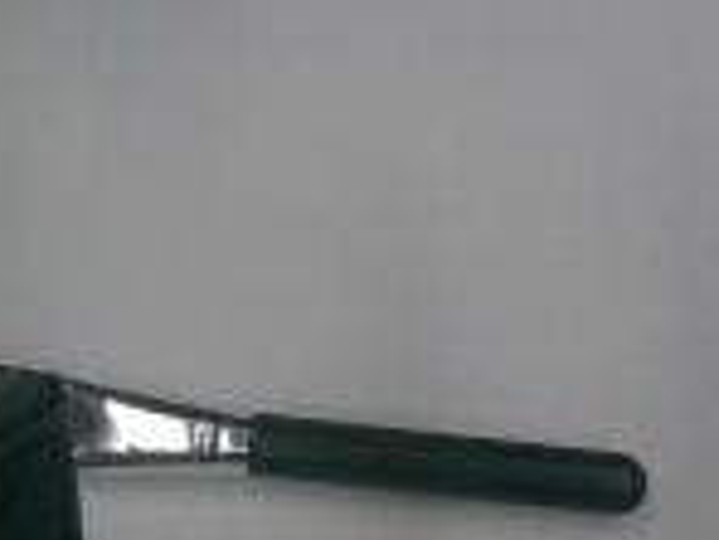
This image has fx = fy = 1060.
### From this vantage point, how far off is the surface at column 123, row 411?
20.3 centimetres.

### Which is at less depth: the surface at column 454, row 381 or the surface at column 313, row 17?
The surface at column 454, row 381.

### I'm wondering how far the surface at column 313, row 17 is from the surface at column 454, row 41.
3.2 centimetres.

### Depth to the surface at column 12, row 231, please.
22.2 centimetres.

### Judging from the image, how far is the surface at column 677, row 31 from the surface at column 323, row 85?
8.2 centimetres.

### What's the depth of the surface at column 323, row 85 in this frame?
23.6 centimetres.

